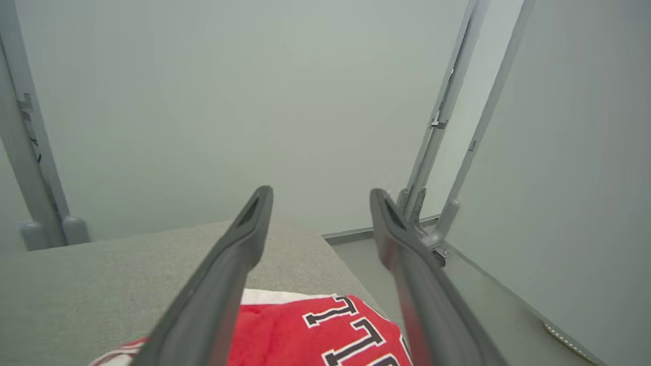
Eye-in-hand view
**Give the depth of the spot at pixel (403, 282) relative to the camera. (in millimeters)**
72 mm, roughly.

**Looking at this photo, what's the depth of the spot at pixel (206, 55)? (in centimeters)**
Maybe 49.9 cm.

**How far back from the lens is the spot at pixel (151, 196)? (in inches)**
22.7 in.

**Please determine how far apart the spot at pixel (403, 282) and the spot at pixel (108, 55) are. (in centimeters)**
Approximately 61.0 cm.

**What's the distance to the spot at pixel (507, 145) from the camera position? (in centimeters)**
I'd estimate 64.1 cm.

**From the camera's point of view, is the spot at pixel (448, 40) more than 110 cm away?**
No

